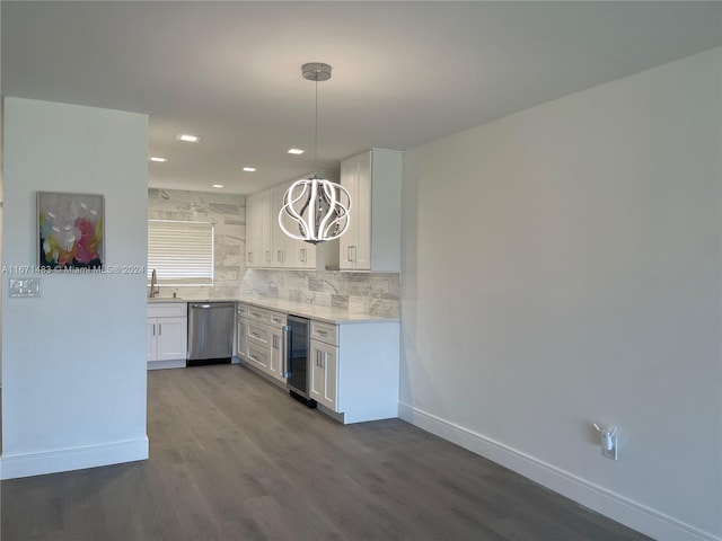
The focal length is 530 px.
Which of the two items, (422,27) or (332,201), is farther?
(332,201)

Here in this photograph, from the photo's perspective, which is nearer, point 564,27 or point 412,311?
point 564,27

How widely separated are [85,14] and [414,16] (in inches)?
53.9

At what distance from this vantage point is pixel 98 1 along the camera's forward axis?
6.85 feet

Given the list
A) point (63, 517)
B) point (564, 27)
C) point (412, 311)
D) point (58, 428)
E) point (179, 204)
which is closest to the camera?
point (564, 27)

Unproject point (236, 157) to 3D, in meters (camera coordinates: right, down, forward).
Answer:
(-1.19, -1.08, 5.05)

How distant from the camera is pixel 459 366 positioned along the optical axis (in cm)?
407

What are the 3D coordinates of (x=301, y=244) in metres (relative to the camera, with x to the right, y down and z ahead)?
(-0.68, -0.30, 6.03)

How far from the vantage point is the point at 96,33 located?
2383mm

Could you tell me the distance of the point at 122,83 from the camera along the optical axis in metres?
3.05

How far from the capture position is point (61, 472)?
3434mm

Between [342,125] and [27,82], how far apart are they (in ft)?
6.48

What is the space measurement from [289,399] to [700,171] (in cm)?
409

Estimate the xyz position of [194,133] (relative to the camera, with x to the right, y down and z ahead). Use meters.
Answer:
(-1.31, -1.08, 4.18)

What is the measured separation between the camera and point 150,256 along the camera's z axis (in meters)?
7.36

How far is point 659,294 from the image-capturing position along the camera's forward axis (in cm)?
269

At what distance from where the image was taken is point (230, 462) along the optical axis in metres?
3.63

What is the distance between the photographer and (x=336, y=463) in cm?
365

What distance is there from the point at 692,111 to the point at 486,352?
197 centimetres

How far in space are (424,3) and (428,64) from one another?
63 centimetres

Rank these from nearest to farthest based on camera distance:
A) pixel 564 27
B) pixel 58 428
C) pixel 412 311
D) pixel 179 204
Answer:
pixel 564 27 → pixel 58 428 → pixel 412 311 → pixel 179 204

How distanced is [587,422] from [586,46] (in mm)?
2031

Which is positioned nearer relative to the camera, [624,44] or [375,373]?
[624,44]
